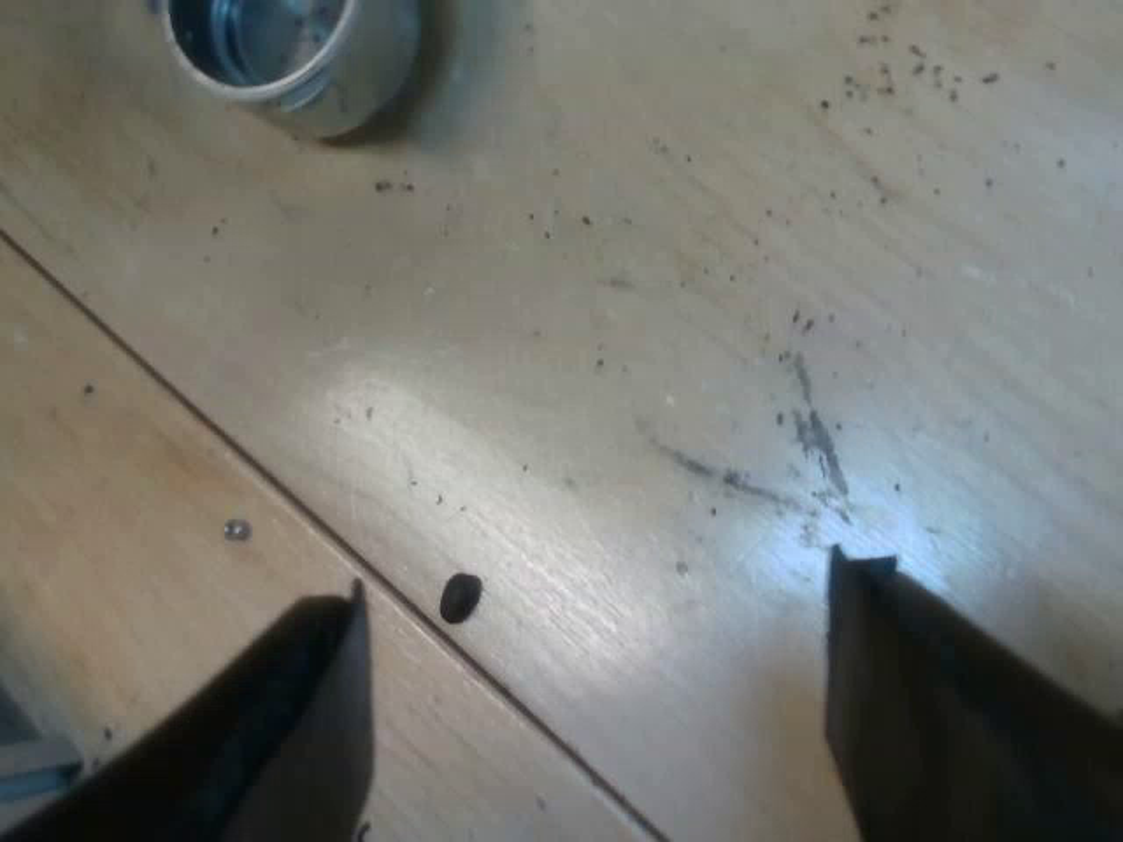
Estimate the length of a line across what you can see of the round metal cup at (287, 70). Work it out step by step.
Real size ≈ 5.5 cm
Endpoints: (183, 70), (411, 70)
Size in the image = 411 − 183 = 228 px
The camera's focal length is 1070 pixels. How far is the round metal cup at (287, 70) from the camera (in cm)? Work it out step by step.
Depth = focal length × real size ÷ size in the image = 1070 × 5.5 ÷ 228 = 25.8 cm
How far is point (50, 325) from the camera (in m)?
0.321
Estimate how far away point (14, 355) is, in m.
0.325
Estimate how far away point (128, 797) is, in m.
0.074
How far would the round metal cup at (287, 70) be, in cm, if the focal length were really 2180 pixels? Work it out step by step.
Depth = focal length × real size ÷ size in the image = 2180 × 5.5 ÷ 228 = 52.6 cm
